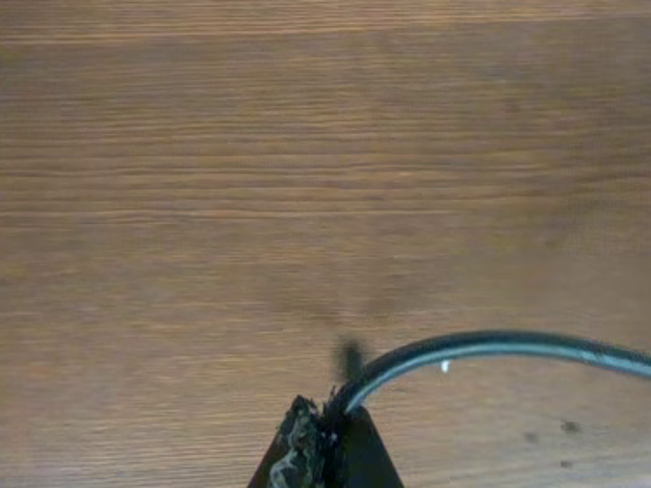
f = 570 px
Which is the more faraway one, the spot at pixel (247,247) or the spot at pixel (299,457)? Answer: the spot at pixel (247,247)
Depth of the spot at pixel (103,72) from the viewer? Answer: 12.4 inches
Looking at this photo, what's the depth of the spot at pixel (51,320)? Answer: 12.0 inches
Work out how far the spot at pixel (247,247) is from the spot at pixel (150,254). Answer: 2.1 inches
How far is the spot at pixel (170,65) from me, looking through this camera? Answer: 12.4 inches
Checking: how far is the spot at pixel (51,320) from the spot at pixel (387,39)? Answer: 9.4 inches
What distance is the spot at pixel (387,39) from the camera at? Answer: 12.3 inches
Next, the distance between the spot at pixel (170,65) and the spot at pixel (103,72). Answer: 1.5 inches
